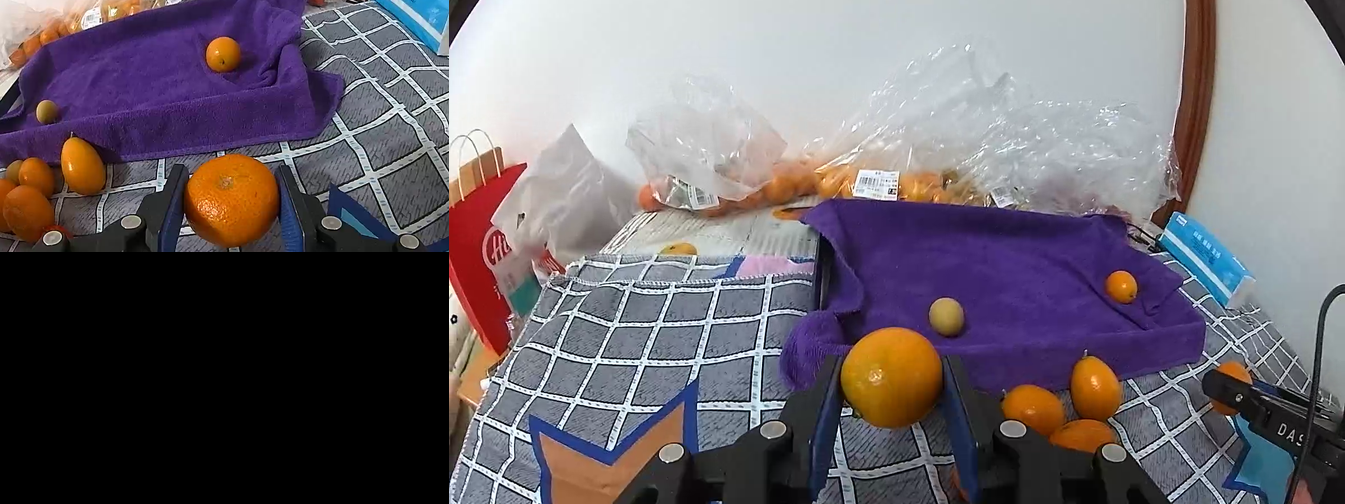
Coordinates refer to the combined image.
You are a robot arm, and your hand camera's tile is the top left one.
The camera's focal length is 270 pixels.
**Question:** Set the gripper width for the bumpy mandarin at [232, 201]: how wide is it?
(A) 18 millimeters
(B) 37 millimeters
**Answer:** (B)

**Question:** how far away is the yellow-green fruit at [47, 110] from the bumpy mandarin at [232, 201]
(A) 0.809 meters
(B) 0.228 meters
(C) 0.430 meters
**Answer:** (B)

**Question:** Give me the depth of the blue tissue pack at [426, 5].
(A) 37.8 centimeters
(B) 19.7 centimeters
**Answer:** (B)

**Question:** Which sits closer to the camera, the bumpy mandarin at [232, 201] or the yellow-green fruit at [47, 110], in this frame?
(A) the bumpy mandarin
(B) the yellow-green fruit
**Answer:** (A)

